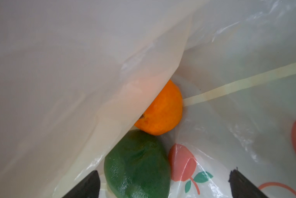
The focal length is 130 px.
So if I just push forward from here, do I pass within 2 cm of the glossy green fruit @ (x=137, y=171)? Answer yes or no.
no
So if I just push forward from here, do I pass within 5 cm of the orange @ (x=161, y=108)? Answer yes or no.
yes
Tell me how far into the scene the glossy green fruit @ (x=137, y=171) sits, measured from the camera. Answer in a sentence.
The camera is 13.7 cm from the glossy green fruit @ (x=137, y=171).
